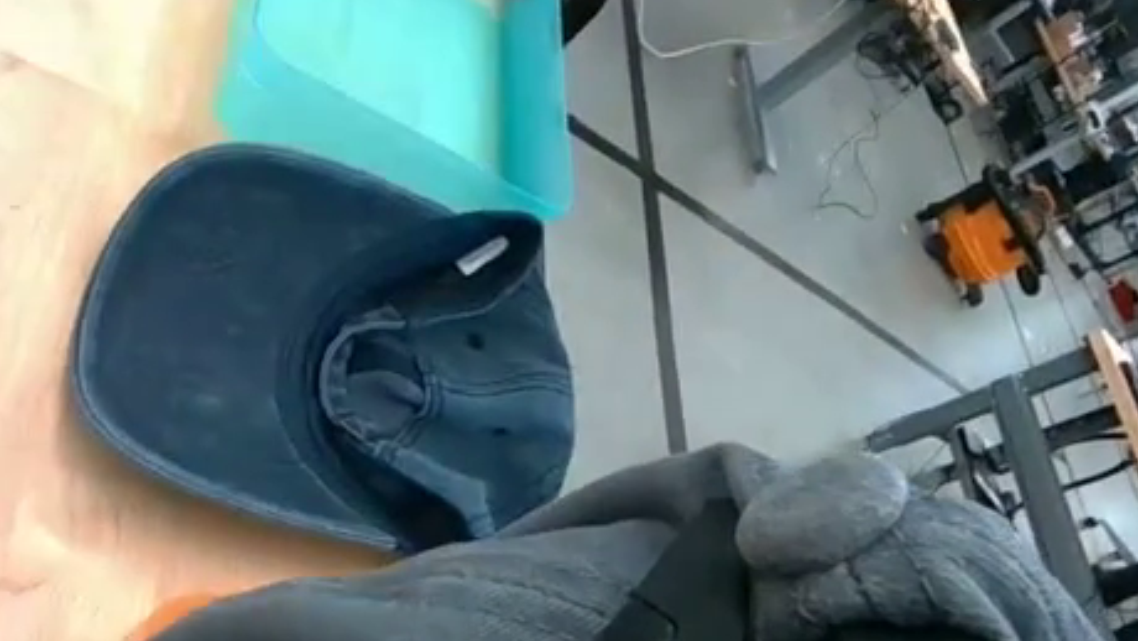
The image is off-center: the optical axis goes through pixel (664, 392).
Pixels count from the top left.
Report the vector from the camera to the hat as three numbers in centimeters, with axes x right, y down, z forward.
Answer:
(-15.8, -1.5, 36.9)
